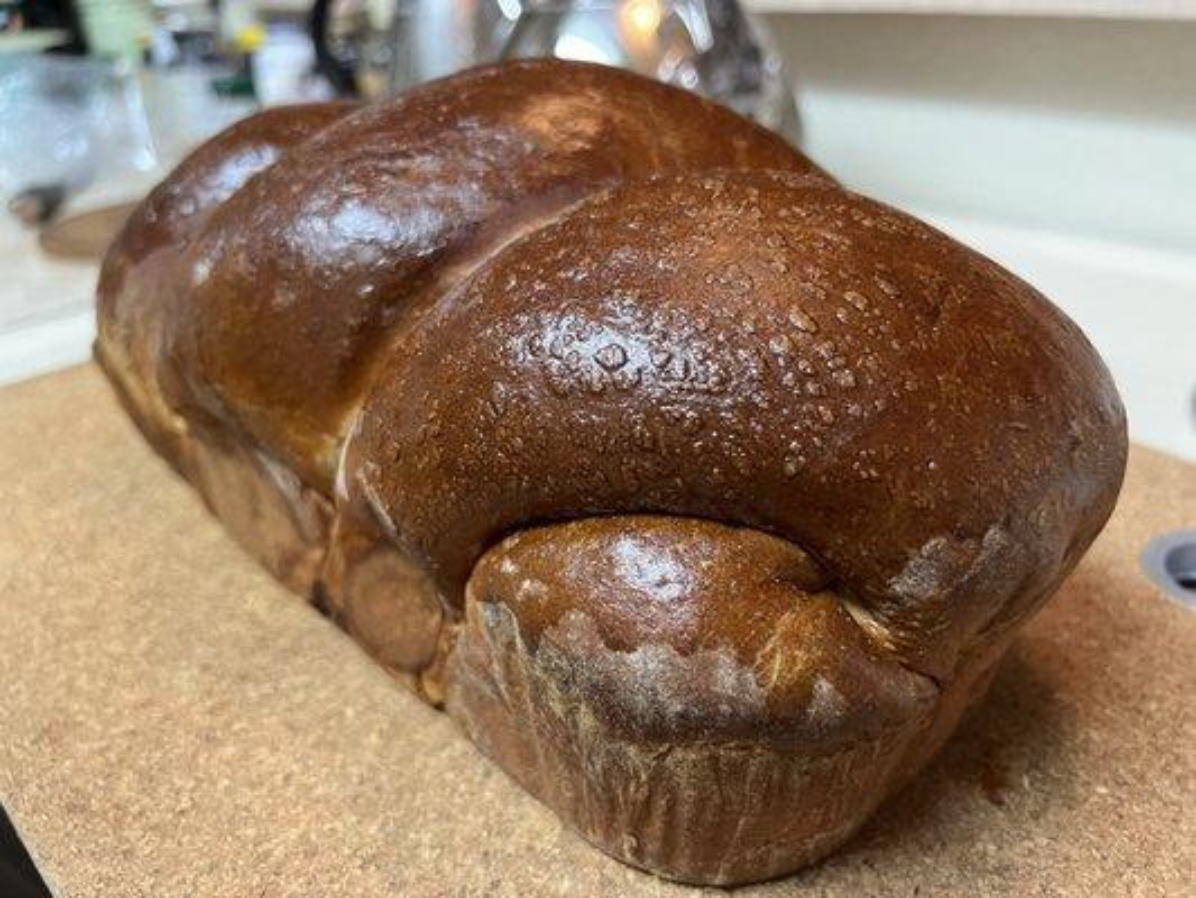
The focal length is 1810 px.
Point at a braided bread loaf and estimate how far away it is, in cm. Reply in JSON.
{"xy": [618, 438], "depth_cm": 35.8}
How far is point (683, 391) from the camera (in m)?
0.353
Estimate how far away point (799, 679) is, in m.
0.350
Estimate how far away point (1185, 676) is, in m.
0.445
